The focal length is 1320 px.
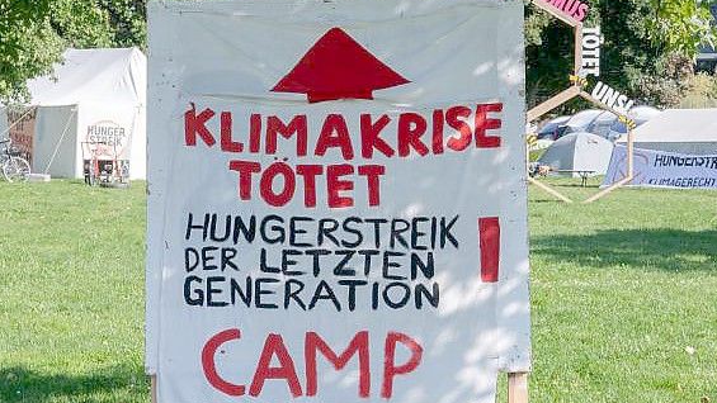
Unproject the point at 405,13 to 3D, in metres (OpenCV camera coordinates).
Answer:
(0.17, -0.66, 4.65)

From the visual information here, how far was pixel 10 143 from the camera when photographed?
40224 millimetres

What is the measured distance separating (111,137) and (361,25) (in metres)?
33.4

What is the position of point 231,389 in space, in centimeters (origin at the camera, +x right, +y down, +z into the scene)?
(-45, 67, 468)

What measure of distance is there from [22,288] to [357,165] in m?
8.10

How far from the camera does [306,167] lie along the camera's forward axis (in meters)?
4.67

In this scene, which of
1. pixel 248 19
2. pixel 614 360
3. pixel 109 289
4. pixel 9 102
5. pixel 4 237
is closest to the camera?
pixel 248 19

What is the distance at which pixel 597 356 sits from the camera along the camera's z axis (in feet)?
29.2

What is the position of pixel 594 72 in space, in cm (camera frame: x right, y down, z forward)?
(421, -230, 2363)

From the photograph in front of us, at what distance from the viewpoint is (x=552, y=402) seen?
7.48m

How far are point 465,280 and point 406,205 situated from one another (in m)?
0.34

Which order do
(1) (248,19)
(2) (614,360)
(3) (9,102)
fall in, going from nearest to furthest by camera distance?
1. (1) (248,19)
2. (2) (614,360)
3. (3) (9,102)

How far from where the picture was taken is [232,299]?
467 cm

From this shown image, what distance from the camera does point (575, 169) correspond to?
39807 mm

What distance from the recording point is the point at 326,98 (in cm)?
468

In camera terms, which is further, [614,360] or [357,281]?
[614,360]

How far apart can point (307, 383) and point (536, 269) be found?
9.67 m

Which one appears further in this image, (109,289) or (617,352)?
(109,289)

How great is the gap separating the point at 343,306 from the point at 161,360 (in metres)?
0.68

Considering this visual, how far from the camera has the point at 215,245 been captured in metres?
4.67

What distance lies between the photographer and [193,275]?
4.67m

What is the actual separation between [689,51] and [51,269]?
8052mm
